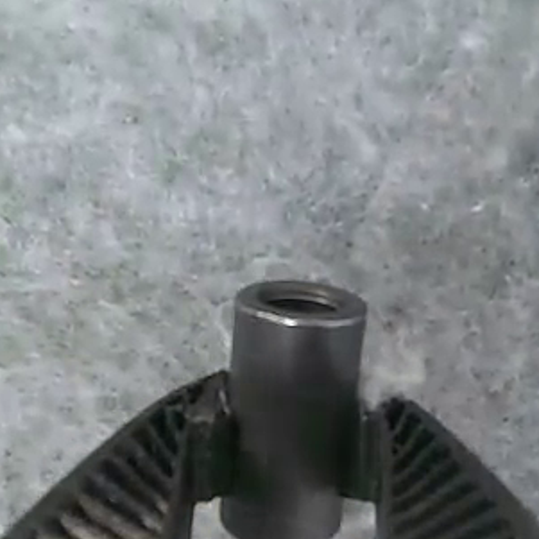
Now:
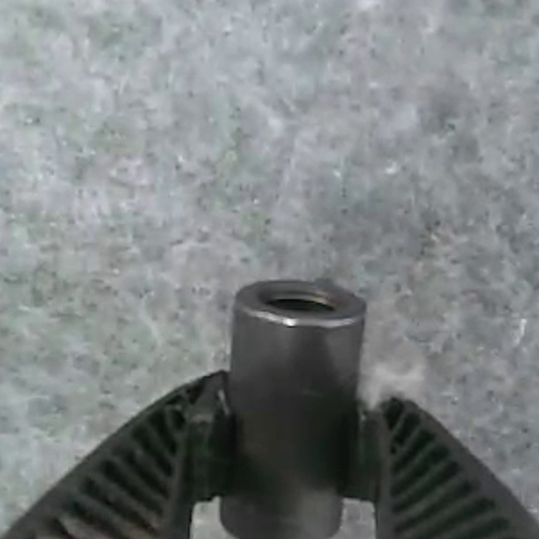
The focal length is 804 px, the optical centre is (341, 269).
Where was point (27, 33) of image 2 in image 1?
[136, 33]
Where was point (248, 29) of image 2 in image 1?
[350, 53]
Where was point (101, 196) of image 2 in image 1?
[189, 201]
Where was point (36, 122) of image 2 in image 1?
[135, 121]
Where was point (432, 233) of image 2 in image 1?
[506, 273]
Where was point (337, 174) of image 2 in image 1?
[424, 206]
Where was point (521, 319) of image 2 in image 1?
out of view
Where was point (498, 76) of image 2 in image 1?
out of view
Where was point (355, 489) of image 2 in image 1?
on the gripper
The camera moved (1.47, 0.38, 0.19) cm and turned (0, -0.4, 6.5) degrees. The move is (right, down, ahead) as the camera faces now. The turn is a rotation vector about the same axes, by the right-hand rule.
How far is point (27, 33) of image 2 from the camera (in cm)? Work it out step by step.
Match in image 1: (136, 33)
Lens distortion: small
With the camera's turn undone = (136, 33) rotated by (0, 0.4, -6.5) degrees = (117, 58)
Shift in x = 117 - 27 = 90 px
Pixels from centre = 117 - 341 = -224 px
Depth = (focal length · move right - pixels from centre · move ahead) / shift = (804 · 1.47 - (-224) · 0.19) / 90 = (1181.88 - (-42.56)) / 90 = 1224.44 / 90 = 13.6 cm
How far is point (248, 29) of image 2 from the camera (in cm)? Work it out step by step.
Match in image 1: (350, 53)
Lens distortion: small
With the camera's turn undone = (350, 53) rotated by (0, 0.4, -6.5) degrees = (331, 53)
Shift in x = 331 - 248 = 83 px
Pixels from centre = 331 - 341 = -10 px
Depth = (focal length · move right - pixels from centre · move ahead) / shift = (804 · 1.47 - (-10) · 0.19) / 83 = (1181.88 - (-1.9)) / 83 = 1183.78 / 83 = 14.3 cm
